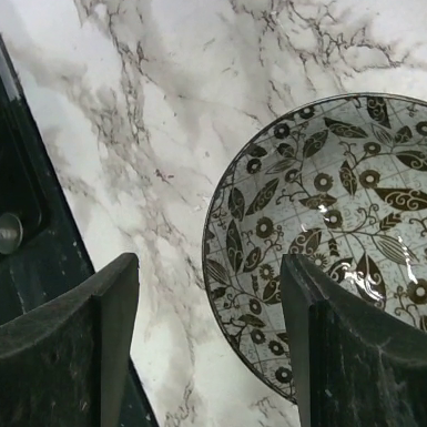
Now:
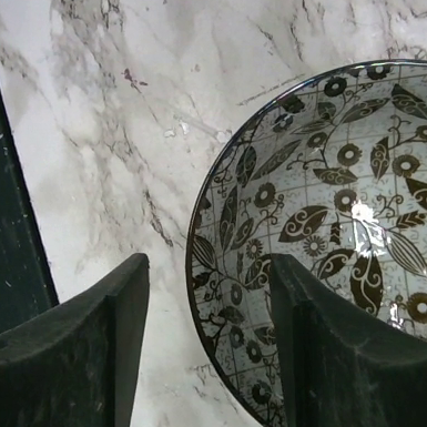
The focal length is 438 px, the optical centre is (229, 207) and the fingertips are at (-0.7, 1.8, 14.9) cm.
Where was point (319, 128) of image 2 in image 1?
[289, 165]
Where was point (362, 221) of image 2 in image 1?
[352, 232]
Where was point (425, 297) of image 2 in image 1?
[421, 282]
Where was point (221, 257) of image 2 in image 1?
[234, 277]
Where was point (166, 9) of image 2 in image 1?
[177, 119]
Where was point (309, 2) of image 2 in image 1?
[278, 85]
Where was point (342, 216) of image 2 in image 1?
[334, 233]
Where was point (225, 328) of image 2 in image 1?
[246, 329]
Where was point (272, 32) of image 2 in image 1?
[255, 113]
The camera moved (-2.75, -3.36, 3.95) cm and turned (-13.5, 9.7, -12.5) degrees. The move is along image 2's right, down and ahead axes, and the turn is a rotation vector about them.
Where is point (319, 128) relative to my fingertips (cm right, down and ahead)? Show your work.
In image 1: (289, 165)
Lens distortion: small
With the camera's turn undone = (289, 165) rotated by (13.5, -9.7, 12.5) degrees = (235, 65)
Shift in x = 235 - 319 = -84 px
Pixels from centre = 235 - 229 = 6 px
Depth = (focal length × move right - pixels from centre × move ahead) / shift = (438 × (-2.75) - 6 × 3.95) / (-84) = (-1204.5 - 23.7) / (-84) = -1228.2 / (-84) = 14.6 cm
Right of the camera = (x - centre x) × depth / focal length = (319 - 229) × 14.6 / 438 = 3.0 cm
Down from the camera = (y - centre y) × depth / focal length = (128 - 207) × 14.6 / 438 = -2.6 cm
Offset = (right, down, depth) - fingertips = (3.0, -2.6, 14.6) - (-0.7, 1.8, 14.9) = (3.7, -4.4, -0.3) cm
If I closed now, would that point be between the fingertips? no
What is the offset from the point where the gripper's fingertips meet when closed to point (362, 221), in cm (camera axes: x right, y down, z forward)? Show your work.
In image 1: (352, 232)
Lens distortion: small
With the camera's turn undone = (352, 232) rotated by (13.5, -9.7, 12.5) degrees = (279, 147)
Shift in x = 279 - 362 = -83 px
Pixels from centre = 279 - 229 = 50 px
Depth = (focal length × move right - pixels from centre × move ahead) / shift = (438 × (-2.75) - 50 × 3.95) / (-83) = (-1204.5 - 197.5) / (-83) = -1402 / (-83) = 16.9 cm
Right of the camera = (x - centre x) × depth / focal length = (362 - 229) × 16.9 / 438 = 5.1 cm
Down from the camera = (y - centre y) × depth / focal length = (221 - 207) × 16.9 / 438 = 0.5 cm
Offset = (right, down, depth) - fingertips = (5.1, 0.5, 16.9) - (-0.7, 1.8, 14.9) = (5.8, -1.3, 2.0) cm
If I closed now, would that point be between the fingertips? no
